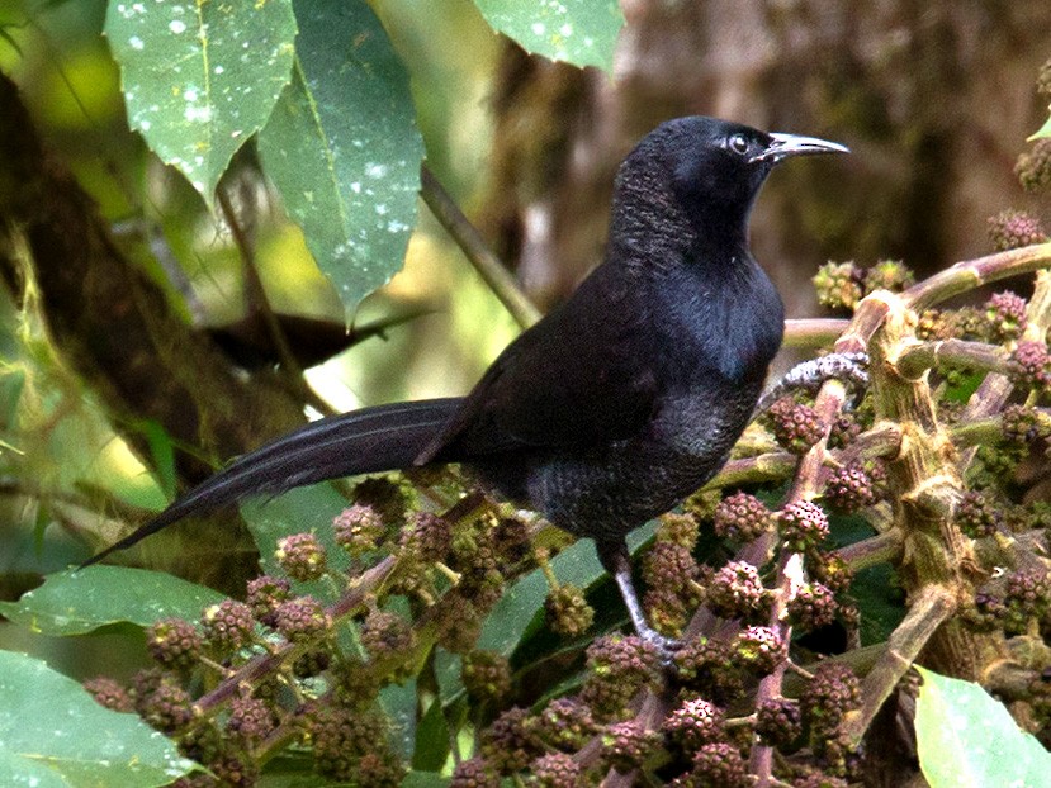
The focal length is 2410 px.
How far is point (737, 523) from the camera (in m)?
0.685
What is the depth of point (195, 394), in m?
0.946
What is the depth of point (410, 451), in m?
0.827
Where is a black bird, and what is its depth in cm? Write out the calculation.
Location: (591, 365)
Edges: (89, 563), (844, 152)
Size in the image = √((844 − 89)² + (563 − 152)²) = 860 px
Real size ≈ 29.0 cm
Depth = focal length × real size ÷ size in the image = 2410 × 29.0 ÷ 860 = 81.3 cm
